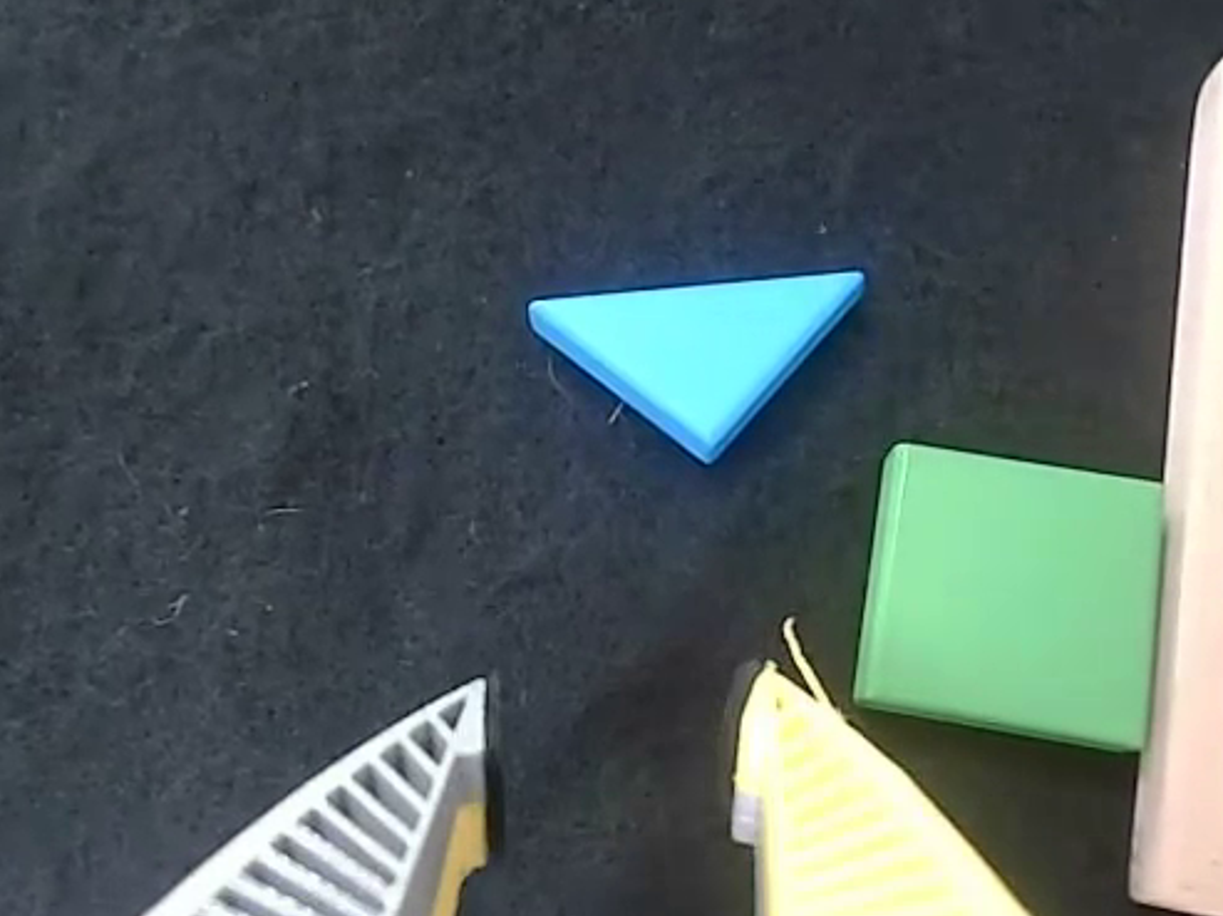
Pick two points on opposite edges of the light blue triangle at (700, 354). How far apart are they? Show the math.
Physical span ≈ 2.6 cm
Opposite edges: (694, 286), (711, 464)
Apparent span = √((711 − 694)² + (464 − 286)²) = 179 px
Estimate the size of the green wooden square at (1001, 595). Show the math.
Physical span ≈ 3.5 cm
Opposite edges: (870, 575), (1154, 619)
Apparent span = √((1154 − 870)² + (619 − 575)²) = 287 px
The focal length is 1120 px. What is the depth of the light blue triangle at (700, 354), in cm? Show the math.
Distance from the camera = focal length × physical span ÷ apparent span = 1120 × 2.6 ÷ 179 = 16.3 cm
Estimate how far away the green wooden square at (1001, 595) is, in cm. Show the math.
Distance from the camera = focal length × physical span ÷ apparent span = 1120 × 3.5 ÷ 287 = 13.7 cm
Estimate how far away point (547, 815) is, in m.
0.154
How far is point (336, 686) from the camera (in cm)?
16.0
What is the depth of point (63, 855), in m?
0.158
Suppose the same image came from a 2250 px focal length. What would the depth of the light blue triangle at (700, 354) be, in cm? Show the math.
Distance from the camera = focal length × physical span ÷ apparent span = 2250 × 2.6 ÷ 179 = 32.7 cm
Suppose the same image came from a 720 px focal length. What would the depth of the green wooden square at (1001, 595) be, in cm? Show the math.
Distance from the camera = focal length × physical span ÷ apparent span = 720 × 3.5 ÷ 287 = 8.8 cm
